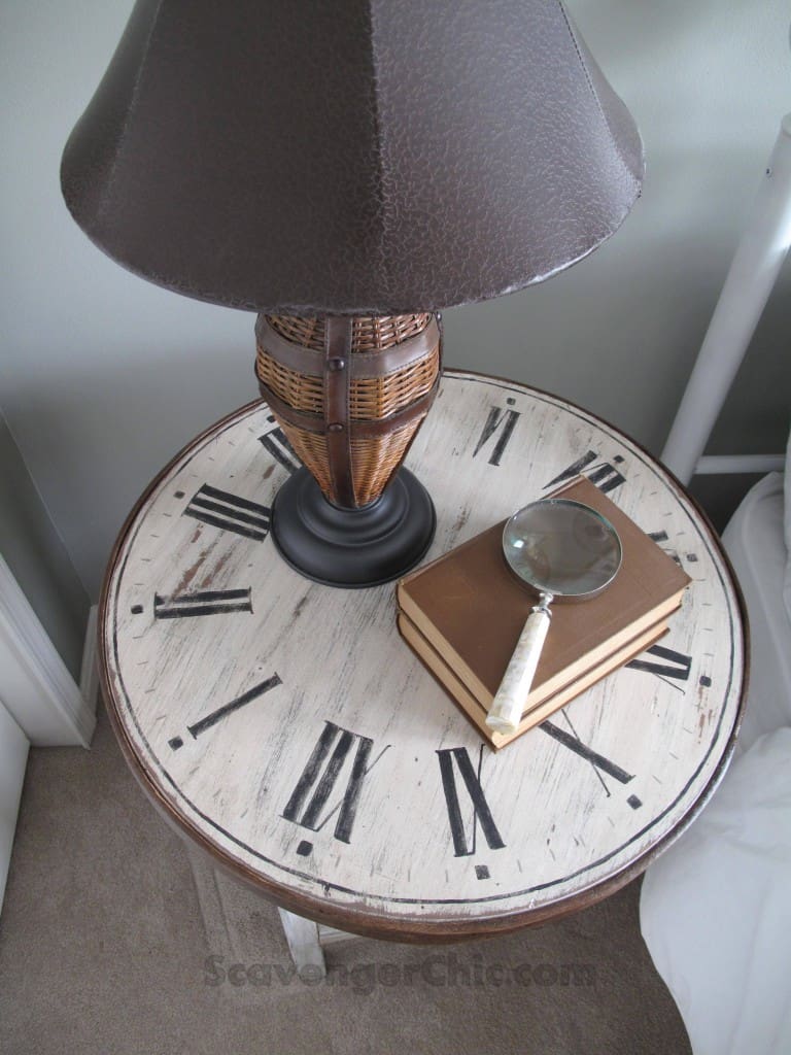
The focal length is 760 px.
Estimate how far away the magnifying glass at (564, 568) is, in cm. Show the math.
Opposite edges: (613, 528), (486, 725)
Real size: about 19.0 cm
Size in the image = sqrt((613 - 486)^2 + (725 - 528)^2) = 234 px
Distance from the camera = focal length * real size / size in the image = 760 * 19.0 / 234 = 61.7 cm
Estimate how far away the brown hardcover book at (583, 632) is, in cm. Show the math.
Opposite edges: (446, 664), (640, 528)
Real size: about 18.3 cm
Size in the image = sqrt((640 - 446)^2 + (664 - 528)^2) = 237 px
Distance from the camera = focal length * real size / size in the image = 760 * 18.3 / 237 = 58.7 cm
